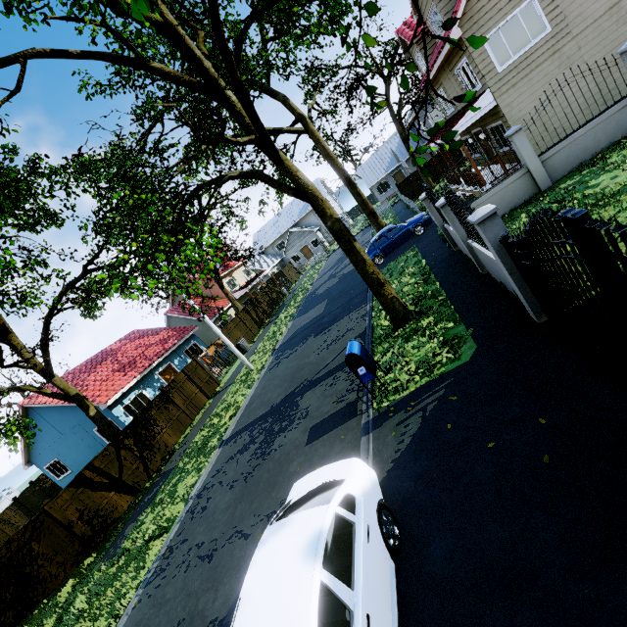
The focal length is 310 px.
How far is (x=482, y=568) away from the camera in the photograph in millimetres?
3590

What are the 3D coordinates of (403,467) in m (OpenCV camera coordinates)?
(1.59, 2.73, 5.55)

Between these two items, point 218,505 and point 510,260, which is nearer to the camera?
point 510,260

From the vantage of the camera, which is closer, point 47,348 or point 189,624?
point 189,624

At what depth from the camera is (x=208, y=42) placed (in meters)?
10.5

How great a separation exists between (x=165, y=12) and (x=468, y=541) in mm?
11857

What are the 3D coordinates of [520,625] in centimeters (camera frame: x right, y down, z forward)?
(200, 302, 303)

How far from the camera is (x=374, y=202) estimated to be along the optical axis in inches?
2351

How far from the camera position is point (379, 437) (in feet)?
21.8

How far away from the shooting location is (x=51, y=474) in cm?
2258

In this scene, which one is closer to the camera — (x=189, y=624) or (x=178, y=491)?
(x=189, y=624)

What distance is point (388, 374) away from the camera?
8133mm

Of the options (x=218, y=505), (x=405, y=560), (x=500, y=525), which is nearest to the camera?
(x=500, y=525)

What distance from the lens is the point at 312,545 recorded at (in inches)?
145

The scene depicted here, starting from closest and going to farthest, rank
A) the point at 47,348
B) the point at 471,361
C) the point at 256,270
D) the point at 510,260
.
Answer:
1. the point at 510,260
2. the point at 471,361
3. the point at 47,348
4. the point at 256,270

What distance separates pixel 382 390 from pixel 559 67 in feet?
47.8

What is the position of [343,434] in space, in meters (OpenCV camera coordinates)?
(0.72, 2.93, 7.58)

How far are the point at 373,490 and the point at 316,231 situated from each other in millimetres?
45946

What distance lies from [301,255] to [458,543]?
46.8 metres

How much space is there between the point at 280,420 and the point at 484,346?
6.74 meters

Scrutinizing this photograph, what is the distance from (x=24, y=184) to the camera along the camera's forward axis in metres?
12.0

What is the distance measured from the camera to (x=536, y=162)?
10.6m

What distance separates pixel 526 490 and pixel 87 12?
1052 centimetres
